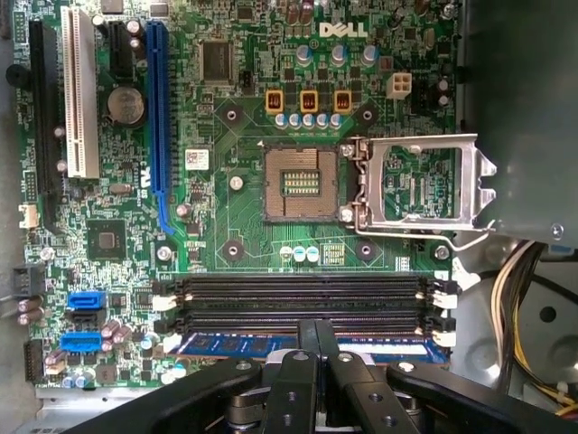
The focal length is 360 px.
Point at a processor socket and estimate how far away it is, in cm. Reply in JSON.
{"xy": [302, 183], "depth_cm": 20.0}
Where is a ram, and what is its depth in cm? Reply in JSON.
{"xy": [235, 344], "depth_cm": 18.5}
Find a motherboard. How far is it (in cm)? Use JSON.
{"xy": [235, 208], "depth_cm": 20.2}
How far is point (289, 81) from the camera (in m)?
0.197
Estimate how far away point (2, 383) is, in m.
0.194
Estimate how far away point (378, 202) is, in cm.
19.5
